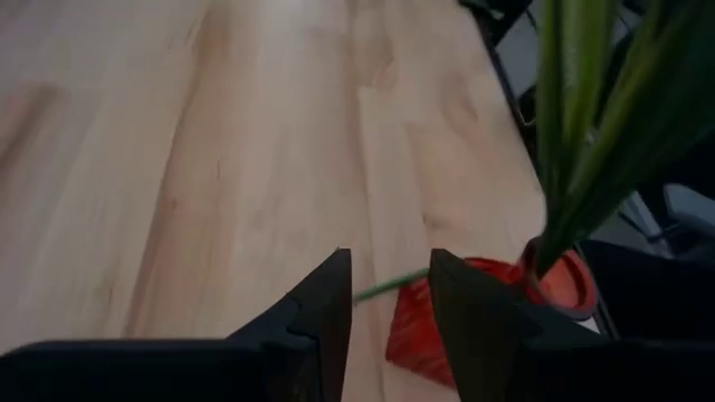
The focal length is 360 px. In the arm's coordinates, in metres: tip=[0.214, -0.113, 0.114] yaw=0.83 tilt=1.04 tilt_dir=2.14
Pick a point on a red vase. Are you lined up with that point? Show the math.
Red vase: at (564, 289)
Spot straight below the gripper: (289, 357)
Gap right in the image ≈ 0.075 m
Gap up in the image ≈ 0.007 m
Image right, in the arm's axes = (cos(yaw), sin(yaw)) = (cos(0.83), sin(0.83)) = (0.675, 0.738)
Image up, in the arm's axes = (-sin(yaw), cos(yaw)) = (-0.738, 0.675)
Move = gap right · image right + gap up · image up = 0.075 · (0.675, 0.738) + 0.007 · (-0.738, 0.675) = (0.045, 0.060) m
Target = tip + move = (0.214, -0.113) + (0.045, 0.060) = (0.259, -0.053) m
Length of the move = √(0.045² + 0.060²) = 0.075 m
Lined up (within 0.02 m)? 0.075 ≥ 0.02, so no
